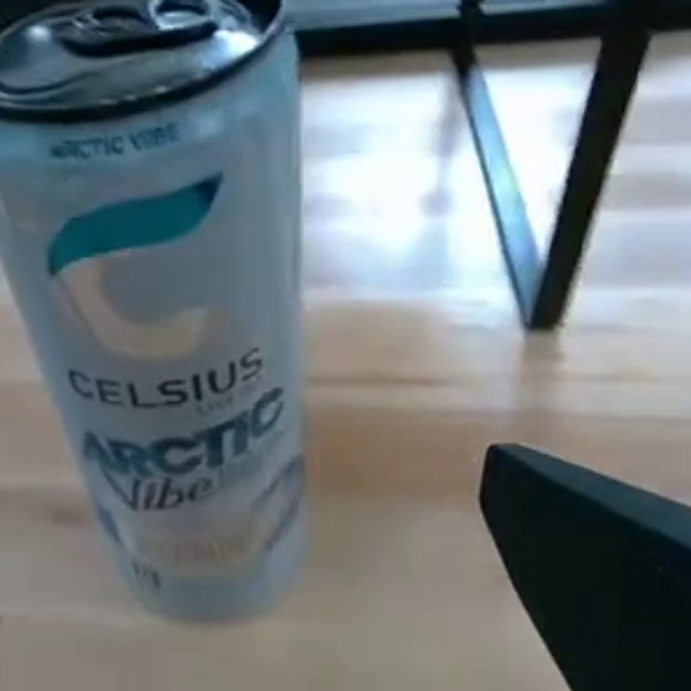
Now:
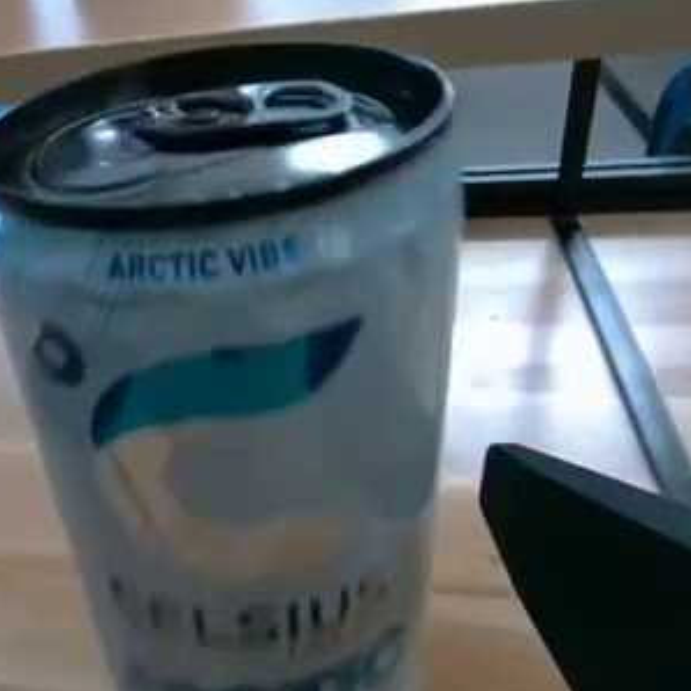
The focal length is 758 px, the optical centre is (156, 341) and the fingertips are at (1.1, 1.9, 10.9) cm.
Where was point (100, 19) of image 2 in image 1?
out of view
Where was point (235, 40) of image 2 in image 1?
out of view
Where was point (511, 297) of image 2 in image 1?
[416, 130]
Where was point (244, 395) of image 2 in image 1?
[150, 230]
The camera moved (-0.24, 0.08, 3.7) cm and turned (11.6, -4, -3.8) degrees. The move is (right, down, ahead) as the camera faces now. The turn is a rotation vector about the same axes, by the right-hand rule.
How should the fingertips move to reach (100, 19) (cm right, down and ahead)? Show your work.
In image 1: out of view, so can't triangulate
Depth by eye ≈ 19.5 cm
Right of the camera = (x − centre x) × depth / focal length = (100 − 156) × 19.5 / 758 = -1.4 cm
Down from the camera = (y − centre y) × depth / focal length = (19 − 341) × 19.5 / 758 = -8.3 cm
Offset = (right, down, depth) − fingertips = (-1.4, -8.3, 19.5) − (1.1, 1.9, 10.9) = (-2.5, -10.2, 8.6) cm
Is that point where the fingertips would close? no
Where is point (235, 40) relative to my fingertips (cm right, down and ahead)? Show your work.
In image 1: out of view, so can't triangulate
Depth by eye ≈ 15.9 cm
Right of the camera = (x − centre x) × depth / focal length = (235 − 156) × 15.9 / 758 = 1.7 cm
Down from the camera = (y − centre y) × depth / focal length = (40 − 341) × 15.9 / 758 = -6.3 cm
Offset = (right, down, depth) − fingertips = (1.7, -6.3, 15.9) − (1.1, 1.9, 10.9) = (0.6, -8.2, 5.0) cm
Is that point where the fingertips would close? no
